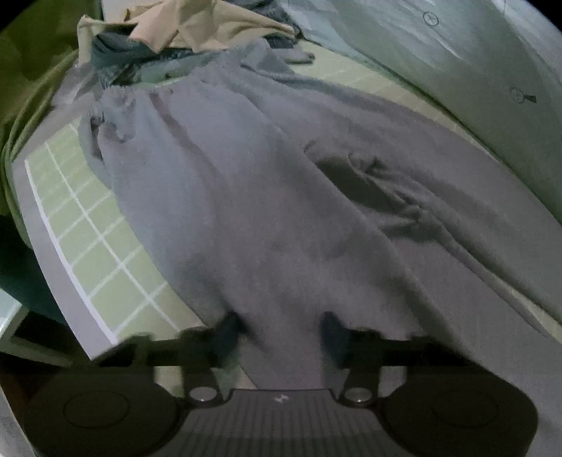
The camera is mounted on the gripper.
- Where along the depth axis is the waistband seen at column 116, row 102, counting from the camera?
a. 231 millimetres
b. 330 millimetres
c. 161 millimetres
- a.
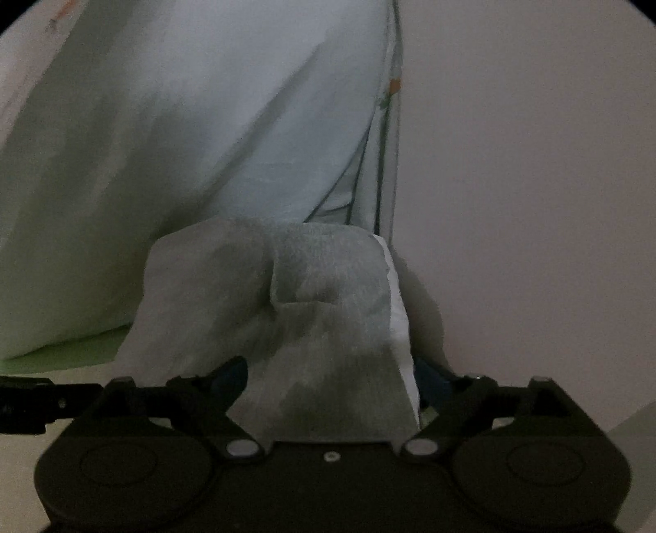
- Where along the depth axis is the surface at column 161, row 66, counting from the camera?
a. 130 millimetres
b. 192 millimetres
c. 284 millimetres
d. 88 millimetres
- b.
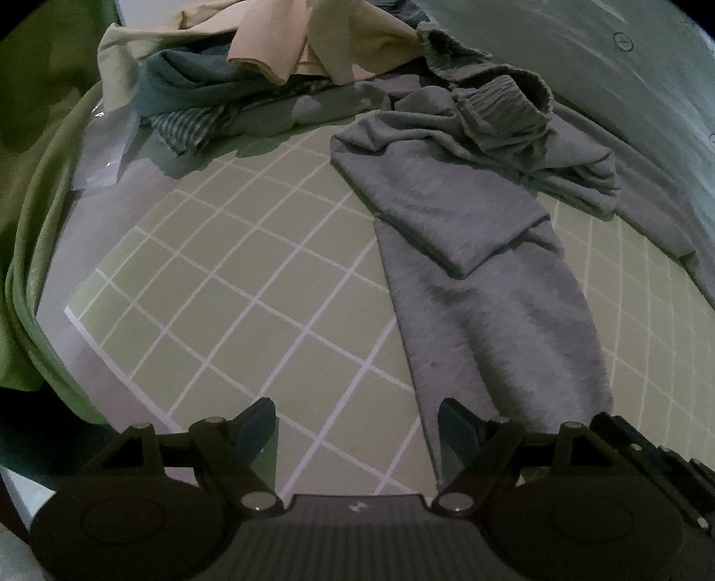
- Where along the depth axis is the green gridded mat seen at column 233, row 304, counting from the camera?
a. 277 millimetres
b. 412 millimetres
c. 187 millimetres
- c.
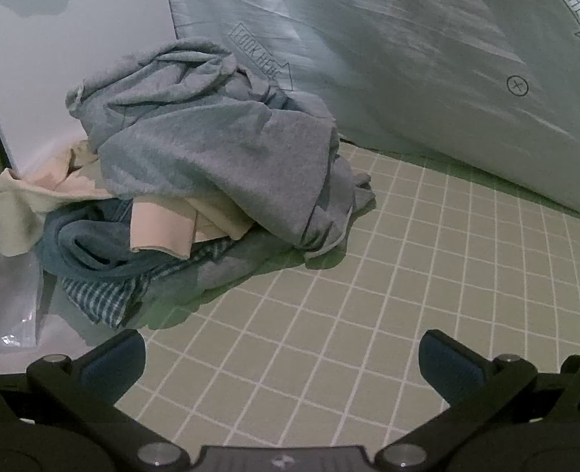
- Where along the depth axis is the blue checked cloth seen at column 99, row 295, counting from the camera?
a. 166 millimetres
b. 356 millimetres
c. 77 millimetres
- b.
